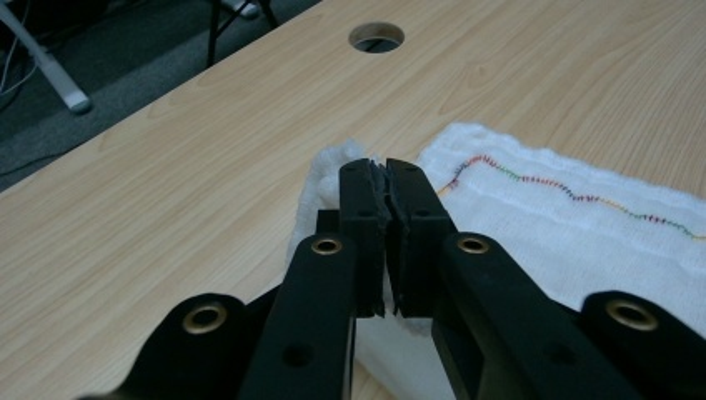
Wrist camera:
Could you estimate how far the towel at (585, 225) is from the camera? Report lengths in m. 0.205 m
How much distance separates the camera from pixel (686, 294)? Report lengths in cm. 17.8 cm
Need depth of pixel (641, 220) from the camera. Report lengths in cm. 20.5 cm
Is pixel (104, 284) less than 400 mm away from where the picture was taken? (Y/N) Y
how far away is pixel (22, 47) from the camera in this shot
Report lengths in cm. 148.3 cm
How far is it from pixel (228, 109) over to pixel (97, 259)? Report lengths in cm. 13.6 cm
